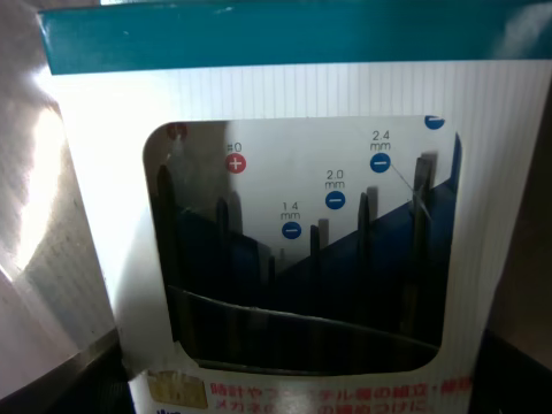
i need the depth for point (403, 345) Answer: 2.7 inches.
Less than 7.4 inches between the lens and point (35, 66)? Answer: Yes.
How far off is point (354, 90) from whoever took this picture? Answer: 2.1 inches.
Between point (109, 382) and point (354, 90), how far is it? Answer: 2.6 inches.
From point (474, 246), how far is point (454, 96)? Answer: 1.0 inches.
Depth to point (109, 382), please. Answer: 2.8 inches.
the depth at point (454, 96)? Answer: 2.1 inches.
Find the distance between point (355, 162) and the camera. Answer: 2.6 inches.
